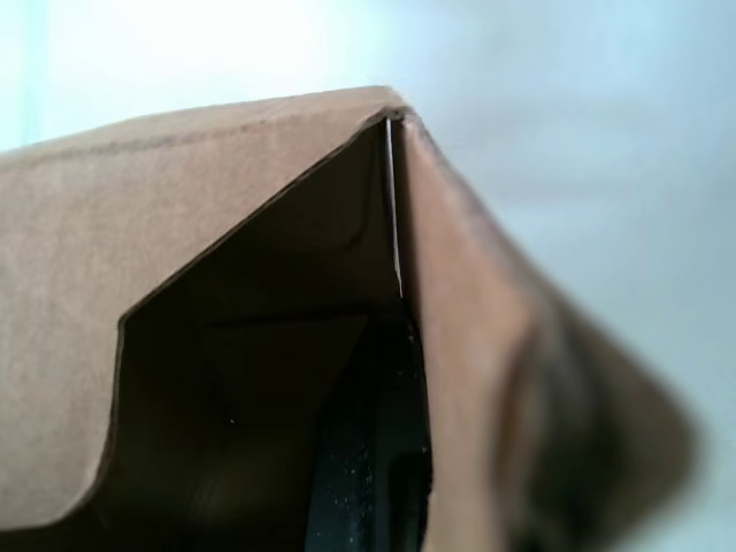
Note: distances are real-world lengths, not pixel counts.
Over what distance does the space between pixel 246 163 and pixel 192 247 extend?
0.01 metres

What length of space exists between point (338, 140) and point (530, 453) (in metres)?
0.05

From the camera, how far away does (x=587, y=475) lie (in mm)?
84

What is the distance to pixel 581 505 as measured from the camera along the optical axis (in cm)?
8.5

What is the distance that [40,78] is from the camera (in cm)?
24.1

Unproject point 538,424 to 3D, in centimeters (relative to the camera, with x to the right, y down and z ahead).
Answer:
(2.6, 2.3, 6.8)

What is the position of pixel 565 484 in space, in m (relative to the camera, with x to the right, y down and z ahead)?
(0.032, 0.034, 0.074)

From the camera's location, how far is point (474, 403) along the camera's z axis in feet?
0.20

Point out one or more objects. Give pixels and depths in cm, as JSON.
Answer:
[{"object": "box", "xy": [231, 230], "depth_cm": 4.9}]

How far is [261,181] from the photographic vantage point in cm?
5.1

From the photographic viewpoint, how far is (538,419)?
0.224ft

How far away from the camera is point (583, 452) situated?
7.9 cm

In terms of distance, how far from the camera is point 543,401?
2.68 inches
